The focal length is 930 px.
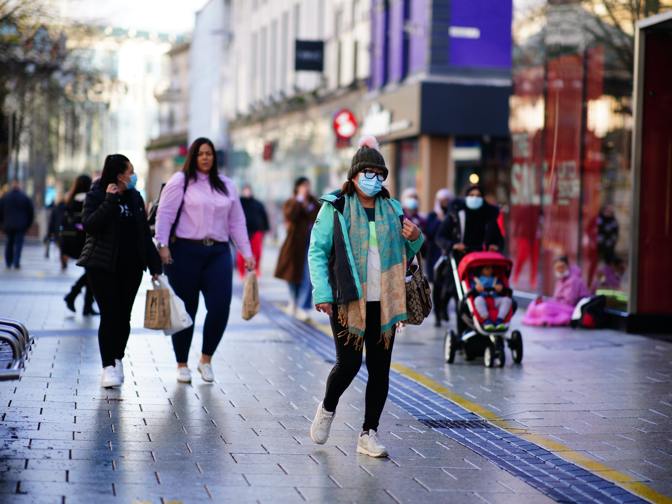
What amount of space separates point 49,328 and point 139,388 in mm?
3589

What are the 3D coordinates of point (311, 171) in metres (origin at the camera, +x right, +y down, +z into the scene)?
(-0.83, -2.78, 32.11)

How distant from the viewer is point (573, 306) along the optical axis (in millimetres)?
12202

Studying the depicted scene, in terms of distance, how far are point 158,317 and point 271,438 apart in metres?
1.78

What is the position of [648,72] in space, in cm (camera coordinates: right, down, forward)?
(375, -216, 1107)

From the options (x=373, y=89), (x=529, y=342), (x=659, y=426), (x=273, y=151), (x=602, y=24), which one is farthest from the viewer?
(x=273, y=151)

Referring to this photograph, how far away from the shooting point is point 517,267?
14893mm

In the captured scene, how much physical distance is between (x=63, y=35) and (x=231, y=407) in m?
22.2

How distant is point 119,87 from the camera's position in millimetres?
31866

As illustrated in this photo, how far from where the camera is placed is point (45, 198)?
99.8ft

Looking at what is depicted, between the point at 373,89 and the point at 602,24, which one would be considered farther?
the point at 373,89

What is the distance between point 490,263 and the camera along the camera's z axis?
8.65 metres

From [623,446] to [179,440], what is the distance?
266 centimetres

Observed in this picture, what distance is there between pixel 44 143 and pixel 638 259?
23711 millimetres

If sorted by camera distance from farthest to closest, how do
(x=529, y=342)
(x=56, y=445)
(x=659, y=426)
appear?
(x=529, y=342)
(x=659, y=426)
(x=56, y=445)

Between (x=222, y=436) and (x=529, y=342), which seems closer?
(x=222, y=436)

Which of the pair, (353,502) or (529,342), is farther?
(529,342)

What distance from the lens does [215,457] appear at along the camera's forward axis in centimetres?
506

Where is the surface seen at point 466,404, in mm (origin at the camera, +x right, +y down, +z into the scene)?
(961, 1122, 6797)

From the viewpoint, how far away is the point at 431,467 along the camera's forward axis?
5005 mm

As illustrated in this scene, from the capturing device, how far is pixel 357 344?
5.17 metres

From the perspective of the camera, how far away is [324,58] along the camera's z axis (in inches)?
1105

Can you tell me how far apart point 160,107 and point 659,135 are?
59.7 m
